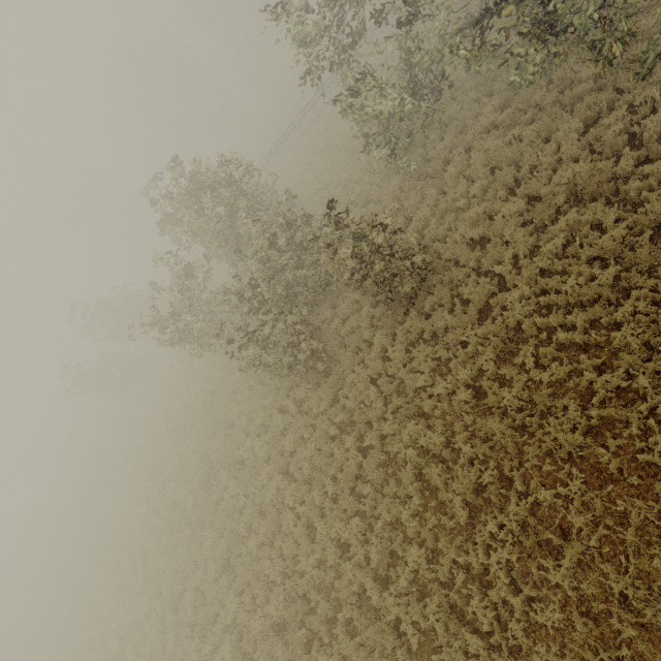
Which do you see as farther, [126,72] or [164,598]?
[126,72]

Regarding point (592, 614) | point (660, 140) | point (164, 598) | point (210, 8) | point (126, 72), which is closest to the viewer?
point (592, 614)

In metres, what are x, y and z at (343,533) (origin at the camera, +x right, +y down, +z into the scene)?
(0.36, 5.58, 9.09)

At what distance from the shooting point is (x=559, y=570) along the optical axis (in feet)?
19.3

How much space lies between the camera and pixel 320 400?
12.4 m

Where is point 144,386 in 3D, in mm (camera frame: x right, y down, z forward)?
(-16190, 4889, 28703)

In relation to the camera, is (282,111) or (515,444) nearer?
(515,444)

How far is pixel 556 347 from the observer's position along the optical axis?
7652 mm

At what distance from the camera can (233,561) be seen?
1188 centimetres

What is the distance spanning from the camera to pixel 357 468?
9844 millimetres

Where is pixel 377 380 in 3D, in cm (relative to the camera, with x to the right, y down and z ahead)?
(157, 167, 1101)

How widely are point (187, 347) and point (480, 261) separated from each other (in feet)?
70.4

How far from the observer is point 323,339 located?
13.2 metres

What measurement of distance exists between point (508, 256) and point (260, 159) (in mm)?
32251

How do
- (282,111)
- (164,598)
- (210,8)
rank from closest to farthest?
(164,598)
(282,111)
(210,8)

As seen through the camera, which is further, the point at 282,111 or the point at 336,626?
the point at 282,111

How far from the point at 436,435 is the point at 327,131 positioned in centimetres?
2327

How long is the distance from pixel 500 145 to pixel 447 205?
2.49 meters

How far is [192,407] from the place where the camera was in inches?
786

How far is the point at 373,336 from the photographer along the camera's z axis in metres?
12.1

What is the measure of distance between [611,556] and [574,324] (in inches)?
177
